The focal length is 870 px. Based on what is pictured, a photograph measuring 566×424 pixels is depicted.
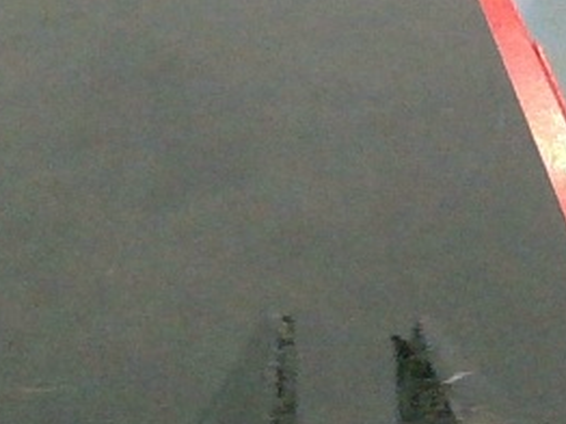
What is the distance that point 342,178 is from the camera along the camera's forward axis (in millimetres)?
534

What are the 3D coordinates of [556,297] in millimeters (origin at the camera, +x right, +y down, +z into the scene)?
(139, 43, 449)

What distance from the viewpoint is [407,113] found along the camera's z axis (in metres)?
0.606

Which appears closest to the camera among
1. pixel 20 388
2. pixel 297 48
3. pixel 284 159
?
pixel 20 388

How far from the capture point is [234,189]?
1.706 feet

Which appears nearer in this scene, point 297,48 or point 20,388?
point 20,388

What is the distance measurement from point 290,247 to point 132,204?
0.098 meters

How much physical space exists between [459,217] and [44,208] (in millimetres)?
239

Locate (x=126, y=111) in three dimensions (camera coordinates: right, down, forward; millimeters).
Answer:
(-110, -71, 597)

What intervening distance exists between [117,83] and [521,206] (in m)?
0.302

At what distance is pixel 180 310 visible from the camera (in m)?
0.428

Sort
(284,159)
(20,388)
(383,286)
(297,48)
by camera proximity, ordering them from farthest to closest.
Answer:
(297,48) > (284,159) > (383,286) > (20,388)

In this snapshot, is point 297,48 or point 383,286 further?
point 297,48

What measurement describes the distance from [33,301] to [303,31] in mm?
374

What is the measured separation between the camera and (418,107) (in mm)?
613

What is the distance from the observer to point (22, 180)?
0.518 meters

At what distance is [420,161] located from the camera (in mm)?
554

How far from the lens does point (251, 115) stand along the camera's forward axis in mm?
597

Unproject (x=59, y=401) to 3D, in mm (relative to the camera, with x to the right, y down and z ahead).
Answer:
(-97, 81, 377)

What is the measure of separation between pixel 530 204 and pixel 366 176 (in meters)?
0.099

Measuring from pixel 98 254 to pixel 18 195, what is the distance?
0.078 m

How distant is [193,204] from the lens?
505mm
